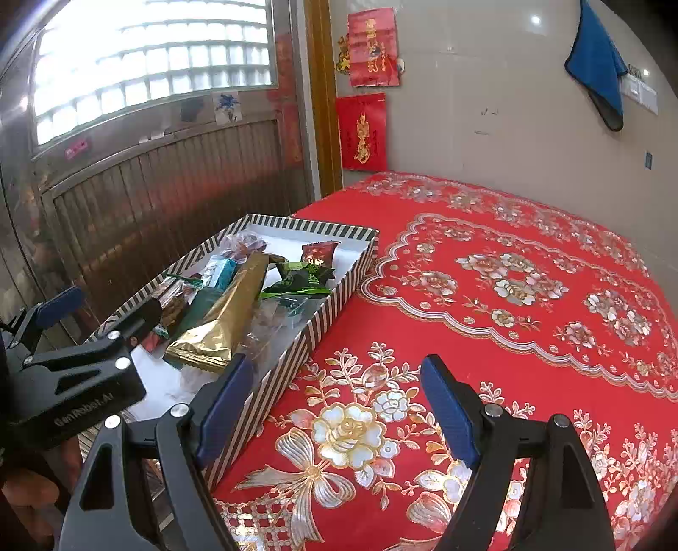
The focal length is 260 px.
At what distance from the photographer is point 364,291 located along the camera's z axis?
0.290 m

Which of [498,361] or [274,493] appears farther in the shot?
[498,361]

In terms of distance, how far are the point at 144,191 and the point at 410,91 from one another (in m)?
0.727

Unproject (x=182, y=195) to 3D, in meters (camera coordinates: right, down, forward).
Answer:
(-0.335, -0.197, 0.474)

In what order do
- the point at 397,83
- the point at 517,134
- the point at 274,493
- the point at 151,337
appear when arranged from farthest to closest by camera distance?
the point at 397,83
the point at 517,134
the point at 151,337
the point at 274,493

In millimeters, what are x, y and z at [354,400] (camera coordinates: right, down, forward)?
(14, 87, 185)

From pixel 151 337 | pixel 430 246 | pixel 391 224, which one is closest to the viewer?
pixel 151 337

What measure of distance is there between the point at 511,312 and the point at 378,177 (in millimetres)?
557

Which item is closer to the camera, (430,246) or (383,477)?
(383,477)

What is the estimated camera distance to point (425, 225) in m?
0.420

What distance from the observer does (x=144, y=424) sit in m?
0.059

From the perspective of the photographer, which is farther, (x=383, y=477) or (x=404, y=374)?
(x=404, y=374)

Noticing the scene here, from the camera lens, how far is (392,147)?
0.711m

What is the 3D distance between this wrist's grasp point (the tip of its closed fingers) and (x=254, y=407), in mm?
78

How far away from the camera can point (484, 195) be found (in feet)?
1.832

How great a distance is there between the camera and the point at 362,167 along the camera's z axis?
0.795 m

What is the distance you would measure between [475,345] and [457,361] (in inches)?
1.14

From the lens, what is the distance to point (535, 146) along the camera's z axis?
1.531 ft

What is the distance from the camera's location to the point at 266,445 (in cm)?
15.7

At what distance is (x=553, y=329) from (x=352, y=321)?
22.9 centimetres

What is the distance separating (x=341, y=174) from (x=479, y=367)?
81.6 centimetres

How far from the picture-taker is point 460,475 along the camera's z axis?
126 mm

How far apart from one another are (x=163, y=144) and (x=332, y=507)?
1.999ft

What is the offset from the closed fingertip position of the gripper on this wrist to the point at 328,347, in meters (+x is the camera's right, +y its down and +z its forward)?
(-0.008, 0.018, 0.100)

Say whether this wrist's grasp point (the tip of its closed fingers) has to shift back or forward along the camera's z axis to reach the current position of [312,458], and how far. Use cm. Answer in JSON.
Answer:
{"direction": "forward", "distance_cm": 2.0}

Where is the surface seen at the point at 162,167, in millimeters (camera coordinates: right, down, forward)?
(-357, -244, 408)

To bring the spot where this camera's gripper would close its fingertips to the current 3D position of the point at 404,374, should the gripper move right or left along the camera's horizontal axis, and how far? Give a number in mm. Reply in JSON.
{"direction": "right", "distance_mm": 55}
